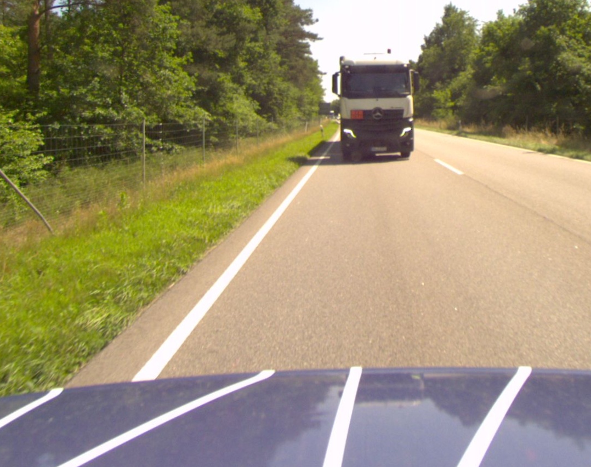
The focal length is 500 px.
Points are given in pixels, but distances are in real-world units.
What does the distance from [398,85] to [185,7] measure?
12.6 metres

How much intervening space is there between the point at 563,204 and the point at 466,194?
6.29 ft

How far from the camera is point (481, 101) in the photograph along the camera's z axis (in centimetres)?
4341

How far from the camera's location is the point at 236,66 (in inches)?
1053

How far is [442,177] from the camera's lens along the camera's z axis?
1215 cm

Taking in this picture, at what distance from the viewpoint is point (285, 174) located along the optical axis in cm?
1357

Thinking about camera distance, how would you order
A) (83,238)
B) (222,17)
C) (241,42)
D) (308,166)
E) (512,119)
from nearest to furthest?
1. (83,238)
2. (308,166)
3. (222,17)
4. (241,42)
5. (512,119)

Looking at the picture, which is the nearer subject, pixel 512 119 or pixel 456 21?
pixel 512 119

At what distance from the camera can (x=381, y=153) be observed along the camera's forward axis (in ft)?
66.5

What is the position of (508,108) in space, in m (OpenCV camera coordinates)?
(13.85, -7.87, 30.21)

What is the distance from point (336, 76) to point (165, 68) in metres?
7.84

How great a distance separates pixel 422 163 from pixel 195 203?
8.38 m

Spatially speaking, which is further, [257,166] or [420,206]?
[257,166]

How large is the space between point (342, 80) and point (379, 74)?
5.75ft

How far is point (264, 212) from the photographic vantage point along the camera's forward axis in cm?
909

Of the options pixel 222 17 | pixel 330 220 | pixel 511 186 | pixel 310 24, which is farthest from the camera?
pixel 310 24

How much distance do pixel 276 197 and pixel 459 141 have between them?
61.4ft

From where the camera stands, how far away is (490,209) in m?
8.11

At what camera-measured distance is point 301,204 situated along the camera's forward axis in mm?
9579

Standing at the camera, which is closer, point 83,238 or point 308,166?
point 83,238

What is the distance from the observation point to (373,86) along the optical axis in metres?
18.8

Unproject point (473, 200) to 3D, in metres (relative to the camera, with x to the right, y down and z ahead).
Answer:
(3.31, -0.57, 9.01)

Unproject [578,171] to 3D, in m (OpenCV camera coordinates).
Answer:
(7.41, -1.52, 12.28)
